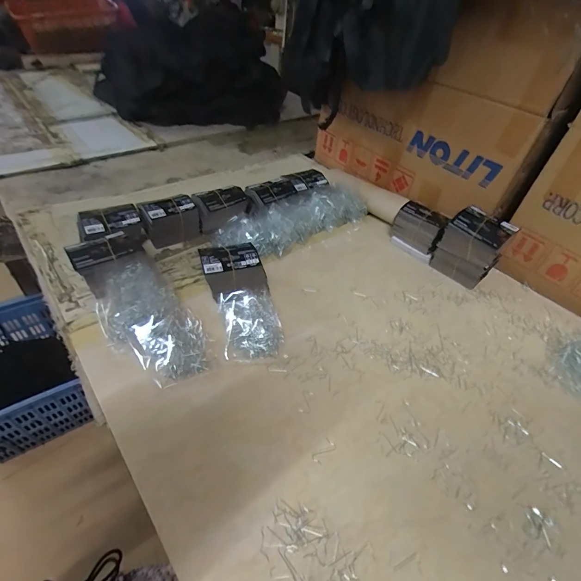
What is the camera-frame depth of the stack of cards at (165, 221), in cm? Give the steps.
Edges: (144, 228), (198, 213)
Actual span across the view: about 11.5 cm
Span in the image = sqrt((198 - 144)^2 + (228 - 213)^2) = 56 px
Focal length: about 340 px
Distance = focal length * actual span / span in the image = 340 * 11.5 / 56 = 69.8 cm
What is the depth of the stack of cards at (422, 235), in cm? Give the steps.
Edges: (393, 218), (439, 241)
Actual span across the view: about 11.5 cm
Span in the image = sqrt((439 - 393)^2 + (241 - 218)^2) = 51 px
Distance = focal length * actual span / span in the image = 340 * 11.5 / 51 = 76.7 cm
